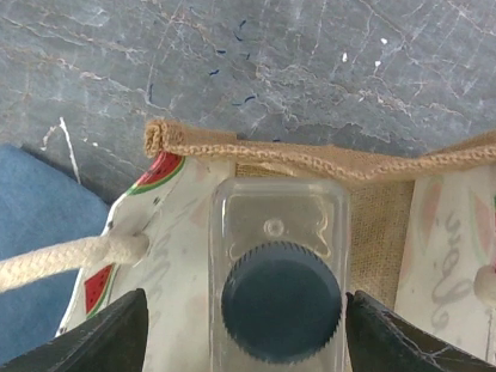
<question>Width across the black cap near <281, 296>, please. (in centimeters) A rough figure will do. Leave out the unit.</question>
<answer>3</answer>
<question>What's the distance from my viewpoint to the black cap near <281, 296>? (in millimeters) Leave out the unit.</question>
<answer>133</answer>
